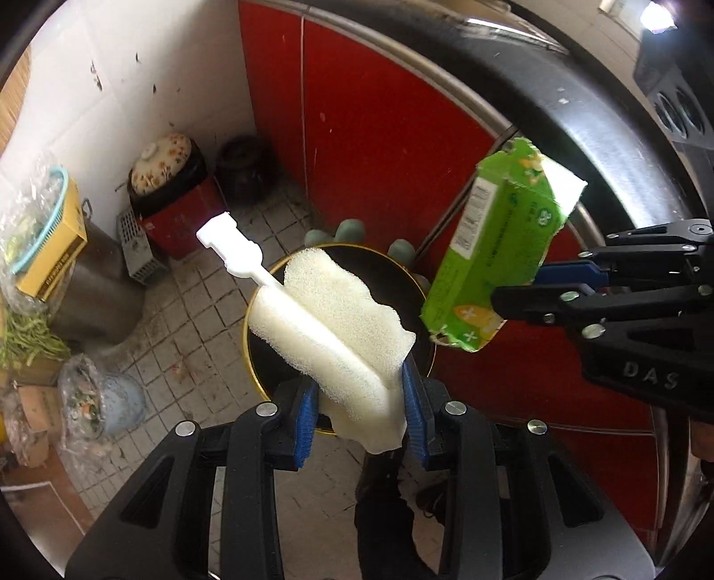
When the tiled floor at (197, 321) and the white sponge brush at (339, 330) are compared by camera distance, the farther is the tiled floor.
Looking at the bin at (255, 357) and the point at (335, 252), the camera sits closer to the bin at (255, 357).
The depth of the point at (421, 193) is 36 centimetres.
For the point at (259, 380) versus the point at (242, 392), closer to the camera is the point at (259, 380).
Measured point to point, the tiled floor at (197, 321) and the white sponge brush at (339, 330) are 87 centimetres apart.
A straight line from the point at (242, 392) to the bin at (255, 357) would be 53 centimetres long.
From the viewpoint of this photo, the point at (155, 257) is 69 centimetres away.
